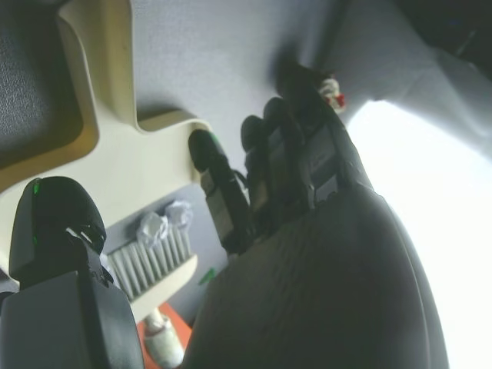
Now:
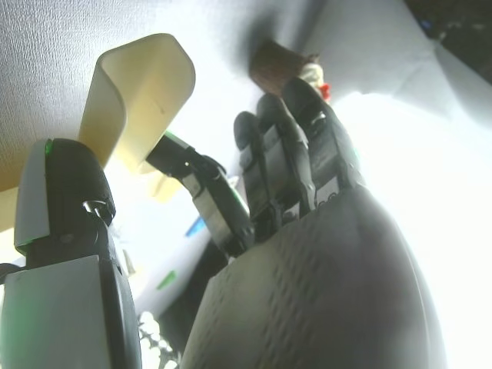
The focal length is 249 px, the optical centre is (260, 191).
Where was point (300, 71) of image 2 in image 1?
[319, 85]
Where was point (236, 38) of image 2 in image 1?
[267, 64]
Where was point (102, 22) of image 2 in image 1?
[182, 63]
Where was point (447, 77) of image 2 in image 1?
[449, 82]
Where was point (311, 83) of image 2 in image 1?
[328, 94]
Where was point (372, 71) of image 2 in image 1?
[382, 81]
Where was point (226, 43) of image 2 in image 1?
[260, 69]
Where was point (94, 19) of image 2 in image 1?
[178, 62]
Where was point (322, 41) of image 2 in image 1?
[338, 59]
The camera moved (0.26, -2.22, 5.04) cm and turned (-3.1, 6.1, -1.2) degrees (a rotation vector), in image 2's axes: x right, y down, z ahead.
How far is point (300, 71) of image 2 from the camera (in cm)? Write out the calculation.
In image 1: (319, 85)
Lens distortion: small
Corrected for the turn = (319, 85) rotated by (3.1, -6.1, 1.2) degrees = (295, 72)
Disparity in x = 295 - 300 = -5 px, too small to triangulate
Depth ≈ 22.2 cm
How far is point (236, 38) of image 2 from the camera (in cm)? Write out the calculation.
In image 1: (267, 64)
Lens distortion: small
Corrected for the turn = (267, 64) rotated by (3.1, -6.1, 1.2) degrees = (243, 46)
Disparity in y = 46 - 38 = 8 px, too small to triangulate
Depth ≈ 19.9 cm
